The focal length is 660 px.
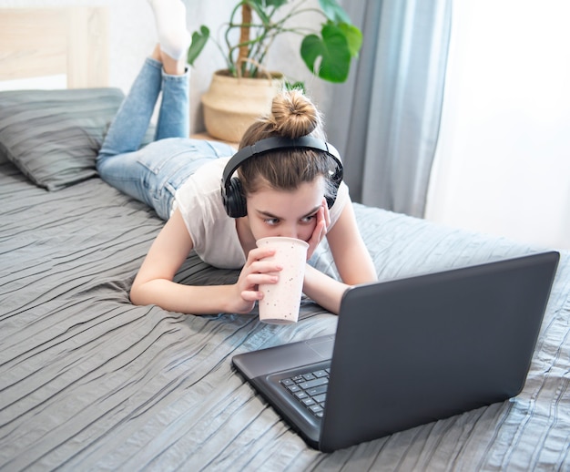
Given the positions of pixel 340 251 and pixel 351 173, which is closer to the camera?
pixel 340 251

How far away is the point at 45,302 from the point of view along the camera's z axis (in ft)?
4.05

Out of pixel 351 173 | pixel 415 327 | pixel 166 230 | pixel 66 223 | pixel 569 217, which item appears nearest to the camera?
pixel 415 327

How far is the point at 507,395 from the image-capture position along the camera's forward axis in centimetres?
99

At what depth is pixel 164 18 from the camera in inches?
78.0

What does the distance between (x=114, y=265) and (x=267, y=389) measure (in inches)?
22.8

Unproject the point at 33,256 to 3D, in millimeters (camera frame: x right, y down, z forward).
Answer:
(-544, 44, 1429)

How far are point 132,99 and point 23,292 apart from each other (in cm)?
95

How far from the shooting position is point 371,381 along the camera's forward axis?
32.0 inches

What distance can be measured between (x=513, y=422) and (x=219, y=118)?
199 centimetres

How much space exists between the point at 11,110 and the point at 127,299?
954 mm

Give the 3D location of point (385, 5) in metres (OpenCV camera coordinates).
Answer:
(0.42, -0.97, 2.78)

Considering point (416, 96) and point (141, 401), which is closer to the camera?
point (141, 401)

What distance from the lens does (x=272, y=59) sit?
3221 millimetres

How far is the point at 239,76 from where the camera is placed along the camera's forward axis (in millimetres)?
2654

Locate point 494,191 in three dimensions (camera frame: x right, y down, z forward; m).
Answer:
(0.88, -0.18, 2.77)

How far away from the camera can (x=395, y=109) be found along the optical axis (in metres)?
2.88

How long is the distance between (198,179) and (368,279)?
16.1 inches

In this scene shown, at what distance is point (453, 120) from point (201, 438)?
2.21 meters

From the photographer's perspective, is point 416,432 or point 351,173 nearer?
point 416,432

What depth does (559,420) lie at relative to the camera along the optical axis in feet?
3.18

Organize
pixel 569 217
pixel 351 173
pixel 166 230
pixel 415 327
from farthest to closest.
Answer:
pixel 351 173 > pixel 569 217 > pixel 166 230 > pixel 415 327

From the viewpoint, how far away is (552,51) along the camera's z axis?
8.20ft
